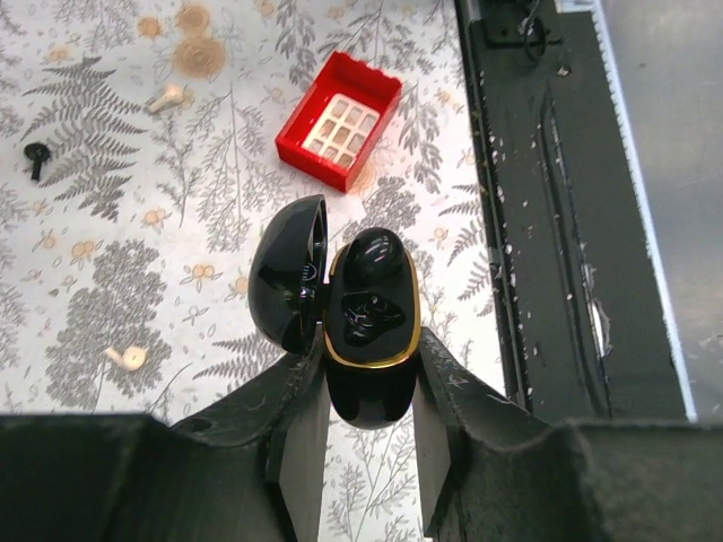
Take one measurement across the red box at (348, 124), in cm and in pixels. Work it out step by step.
Actual size: about 7.2 cm
Edges: (303, 98), (377, 141)
Size in pixels = sqrt((377 - 303)^2 + (141 - 98)^2) = 86 px
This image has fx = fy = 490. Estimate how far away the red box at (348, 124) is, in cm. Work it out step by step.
Distance from the camera = focal length * actual size / size in pixels = 490 * 7.2 / 86 = 41.0 cm
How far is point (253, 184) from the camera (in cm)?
40.0
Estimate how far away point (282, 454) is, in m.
0.067
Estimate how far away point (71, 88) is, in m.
0.413
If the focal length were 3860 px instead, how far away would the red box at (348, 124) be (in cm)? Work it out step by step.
Distance from the camera = focal length * actual size / size in pixels = 3860 * 7.2 / 86 = 323.2 cm
